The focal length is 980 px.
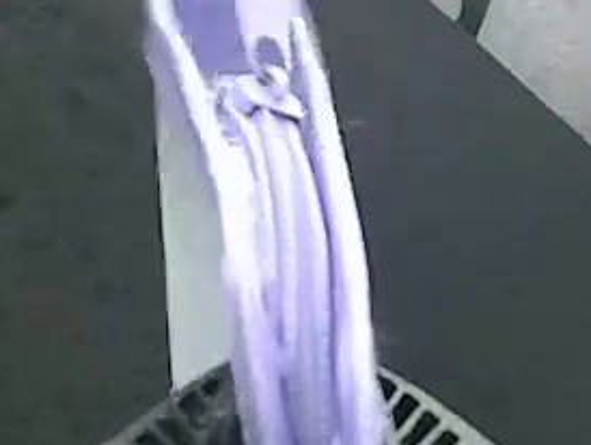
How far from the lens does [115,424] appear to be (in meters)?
0.37

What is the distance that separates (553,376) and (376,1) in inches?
10.63

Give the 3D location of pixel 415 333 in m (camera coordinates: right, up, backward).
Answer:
(0.054, -0.050, -0.439)

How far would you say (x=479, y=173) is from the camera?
0.53 m

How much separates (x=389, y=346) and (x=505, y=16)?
298 millimetres

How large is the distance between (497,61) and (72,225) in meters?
0.30

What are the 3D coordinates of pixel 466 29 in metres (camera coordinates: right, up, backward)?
(0.116, 0.131, -0.656)

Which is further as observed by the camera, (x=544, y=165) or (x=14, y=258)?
(x=544, y=165)

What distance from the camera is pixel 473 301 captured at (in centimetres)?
46.3

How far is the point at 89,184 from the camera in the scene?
44.0 centimetres

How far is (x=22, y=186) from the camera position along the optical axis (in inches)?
16.84

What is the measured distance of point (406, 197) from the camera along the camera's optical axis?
0.50 m

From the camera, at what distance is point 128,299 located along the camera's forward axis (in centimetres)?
40.6

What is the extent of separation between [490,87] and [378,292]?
7.56 inches

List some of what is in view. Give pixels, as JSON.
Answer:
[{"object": "zip slider", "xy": [262, 65]}, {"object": "pouch", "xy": [290, 307]}]

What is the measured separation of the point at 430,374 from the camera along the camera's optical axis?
0.43 m
